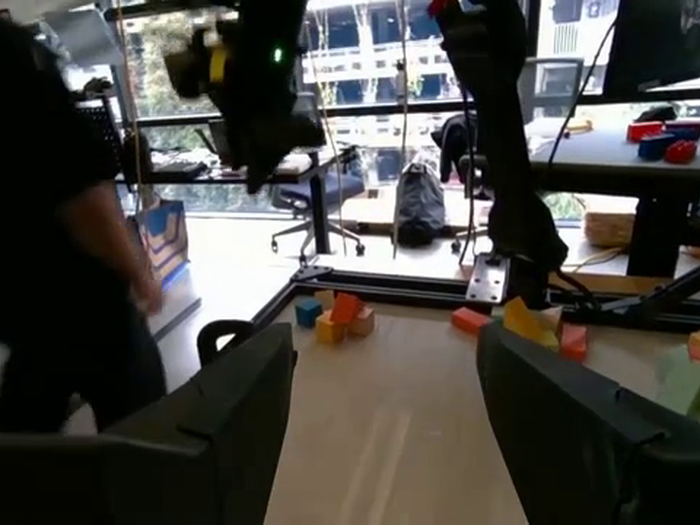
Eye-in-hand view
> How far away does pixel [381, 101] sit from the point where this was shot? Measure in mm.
3451 mm
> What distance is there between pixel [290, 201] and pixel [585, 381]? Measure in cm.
352.1 cm
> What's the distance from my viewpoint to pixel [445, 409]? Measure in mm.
522 mm
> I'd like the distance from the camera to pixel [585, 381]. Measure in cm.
7.6 cm
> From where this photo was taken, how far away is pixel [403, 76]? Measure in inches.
132.3 in
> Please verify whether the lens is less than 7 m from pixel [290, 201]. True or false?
true
